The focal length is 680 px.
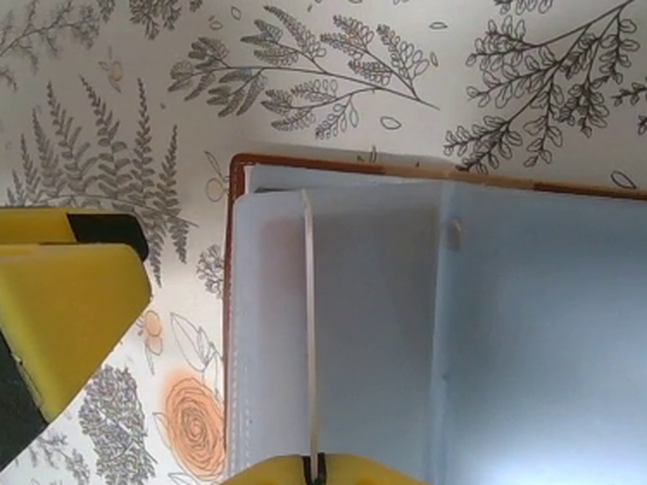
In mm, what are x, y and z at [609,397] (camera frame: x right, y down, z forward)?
(60, 33, 143)

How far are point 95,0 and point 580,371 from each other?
0.227 meters

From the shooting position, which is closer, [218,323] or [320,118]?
[320,118]

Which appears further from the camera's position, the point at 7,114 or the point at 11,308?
the point at 7,114

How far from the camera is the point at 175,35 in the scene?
23.5 centimetres

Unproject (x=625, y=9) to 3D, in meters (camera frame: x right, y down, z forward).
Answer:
(0.062, -0.048, 0.138)

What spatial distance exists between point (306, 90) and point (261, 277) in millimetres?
88

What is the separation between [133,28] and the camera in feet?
0.825

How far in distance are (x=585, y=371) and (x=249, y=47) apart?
0.447 feet

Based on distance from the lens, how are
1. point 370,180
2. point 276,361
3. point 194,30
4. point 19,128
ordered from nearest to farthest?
point 276,361 < point 370,180 < point 194,30 < point 19,128

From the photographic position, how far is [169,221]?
249 mm

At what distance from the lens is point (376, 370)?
15.0 centimetres

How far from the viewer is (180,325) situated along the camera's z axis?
251 millimetres

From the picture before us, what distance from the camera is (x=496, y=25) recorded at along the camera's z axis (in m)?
0.156

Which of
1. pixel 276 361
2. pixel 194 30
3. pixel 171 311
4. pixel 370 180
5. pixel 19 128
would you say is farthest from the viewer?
pixel 19 128

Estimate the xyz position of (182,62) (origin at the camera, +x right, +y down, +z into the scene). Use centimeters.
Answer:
(-5.0, -6.3, 23.5)

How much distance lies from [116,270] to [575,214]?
0.102m

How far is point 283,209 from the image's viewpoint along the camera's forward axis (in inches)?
4.96

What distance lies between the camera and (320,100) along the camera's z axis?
0.637 ft

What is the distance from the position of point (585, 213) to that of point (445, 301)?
0.040m

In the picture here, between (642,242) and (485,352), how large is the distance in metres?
0.045

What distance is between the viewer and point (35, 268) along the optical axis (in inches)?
5.27

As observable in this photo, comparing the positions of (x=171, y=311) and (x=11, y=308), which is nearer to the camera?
(x=11, y=308)
